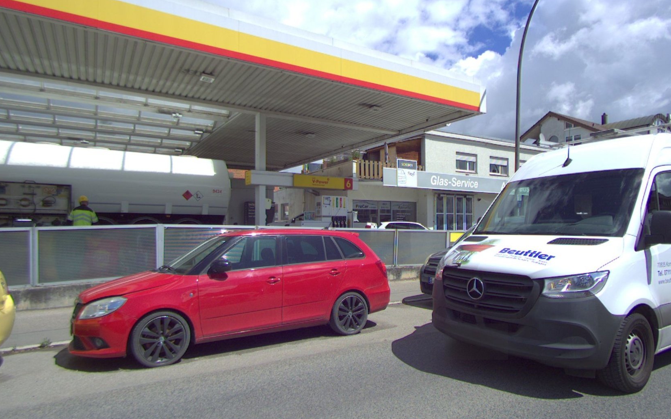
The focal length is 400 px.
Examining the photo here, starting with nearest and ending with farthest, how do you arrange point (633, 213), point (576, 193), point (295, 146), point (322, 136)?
point (633, 213) < point (576, 193) < point (322, 136) < point (295, 146)

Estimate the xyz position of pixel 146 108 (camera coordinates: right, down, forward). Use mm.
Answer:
(-6615, -3405, 14059)

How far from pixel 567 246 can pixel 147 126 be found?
18060mm

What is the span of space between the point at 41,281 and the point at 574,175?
8.59 meters

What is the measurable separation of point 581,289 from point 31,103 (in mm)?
17074

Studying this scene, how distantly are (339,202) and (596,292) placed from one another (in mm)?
11692

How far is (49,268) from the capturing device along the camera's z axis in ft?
23.2

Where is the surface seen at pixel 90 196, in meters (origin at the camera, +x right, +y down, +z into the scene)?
(-7.52, -0.38, 12.29)

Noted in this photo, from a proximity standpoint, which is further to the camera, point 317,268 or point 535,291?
point 317,268

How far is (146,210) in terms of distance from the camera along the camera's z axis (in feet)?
43.0

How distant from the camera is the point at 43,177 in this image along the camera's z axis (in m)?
11.6

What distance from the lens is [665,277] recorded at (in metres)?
4.03

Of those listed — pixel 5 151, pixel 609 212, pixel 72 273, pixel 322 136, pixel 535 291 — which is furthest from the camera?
pixel 322 136

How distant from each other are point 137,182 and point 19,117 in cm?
705

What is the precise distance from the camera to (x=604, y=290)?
3.65 m

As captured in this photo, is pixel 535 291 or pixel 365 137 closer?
pixel 535 291

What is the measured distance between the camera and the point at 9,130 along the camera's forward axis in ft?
56.9

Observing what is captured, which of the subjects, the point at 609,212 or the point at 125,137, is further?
the point at 125,137

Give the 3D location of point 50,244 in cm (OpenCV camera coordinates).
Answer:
(-503, 59, 706)

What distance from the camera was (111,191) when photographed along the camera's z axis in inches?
493

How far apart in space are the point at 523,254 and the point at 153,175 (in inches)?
476

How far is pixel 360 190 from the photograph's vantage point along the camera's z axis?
2338 cm

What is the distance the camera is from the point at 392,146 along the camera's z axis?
2438 cm
